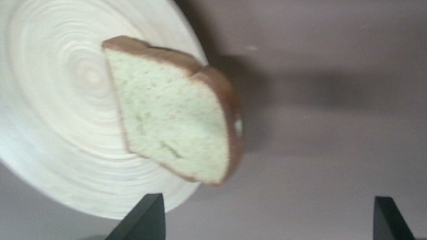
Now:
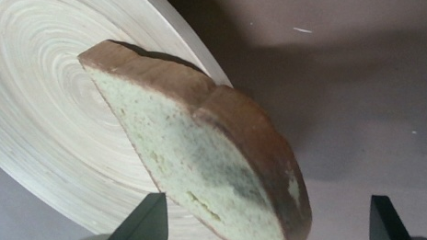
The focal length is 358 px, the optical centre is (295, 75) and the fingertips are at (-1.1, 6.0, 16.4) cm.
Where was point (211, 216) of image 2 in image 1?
[174, 157]
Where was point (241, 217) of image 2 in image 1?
[201, 148]
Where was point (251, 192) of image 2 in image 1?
[215, 125]
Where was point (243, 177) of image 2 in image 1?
[212, 114]
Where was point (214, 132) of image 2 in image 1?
[203, 86]
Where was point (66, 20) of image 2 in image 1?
[93, 18]
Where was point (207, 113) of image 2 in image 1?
[201, 75]
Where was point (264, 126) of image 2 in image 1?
[230, 88]
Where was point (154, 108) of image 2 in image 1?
[160, 76]
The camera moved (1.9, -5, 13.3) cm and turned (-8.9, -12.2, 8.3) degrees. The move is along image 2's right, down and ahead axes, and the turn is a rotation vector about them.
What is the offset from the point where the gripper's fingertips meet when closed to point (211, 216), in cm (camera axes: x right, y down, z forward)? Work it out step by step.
Match in image 1: (174, 157)
Lens distortion: small
With the camera's turn undone = (174, 157) rotated by (8.9, 12.2, -8.3) degrees = (264, 108)
Parallax in y = 108 - 216 = -108 px
Pixels from centre = 108 - 75 = 33 px
Depth = (focal length × move down - pixels from centre × move ahead) / parallax = (358 × (-5) - 33 × 13.3) / (-108) = (-1790 - 438.9) / (-108) = -2228.9 / (-108) = 20.6 cm
Right of the camera = (x - centre x) × depth / focal length = (211 - 295) × 20.6 / 358 = -4.8 cm
Down from the camera = (y - centre y) × depth / focal length = (216 - 75) × 20.6 / 358 = 8.1 cm
Offset = (right, down, depth) - fingertips = (-4.8, 8.1, 20.6) - (-1.1, 6.0, 16.4) = (-3.7, 2.1, 4.2) cm
Between the fingers? no
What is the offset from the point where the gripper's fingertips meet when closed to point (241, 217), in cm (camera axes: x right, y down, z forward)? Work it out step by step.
Match in image 1: (201, 148)
Lens distortion: small
With the camera's turn undone = (201, 148) rotated by (8.9, 12.2, -8.3) degrees = (287, 97)
Parallax in y = 97 - 217 = -120 px
Pixels from centre = 97 - 75 = 22 px
Depth = (focal length × move down - pixels from centre × move ahead) / parallax = (358 × (-5) - 22 × 13.3) / (-120) = (-1790 - 292.6) / (-120) = -2082.6 / (-120) = 17.4 cm
Right of the camera ≈ -2.7 cm
Down from the camera ≈ 7.0 cm
Offset = (right, down, depth) - fingertips = (-2.7, 7.0, 17.4) - (-1.1, 6.0, 16.4) = (-1.6, 1.0, 1.0) cm
Between the fingers? maybe
